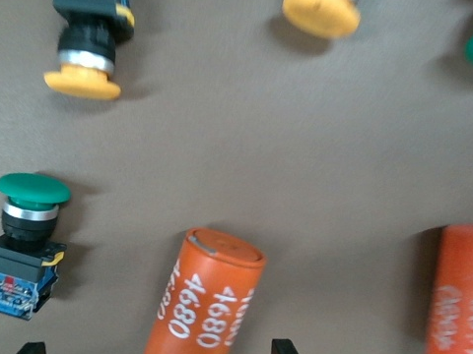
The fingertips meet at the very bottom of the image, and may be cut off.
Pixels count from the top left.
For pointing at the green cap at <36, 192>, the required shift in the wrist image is up.
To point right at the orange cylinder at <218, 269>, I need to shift 27 mm to the right and 28 mm up.
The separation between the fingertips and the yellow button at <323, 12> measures 171 mm.
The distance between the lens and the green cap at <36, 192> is 199 mm.
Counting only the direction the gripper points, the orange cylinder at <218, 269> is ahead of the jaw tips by 28 mm.
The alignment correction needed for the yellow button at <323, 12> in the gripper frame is 75 mm to the right and 151 mm up.
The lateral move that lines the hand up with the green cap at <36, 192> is 67 mm to the left.
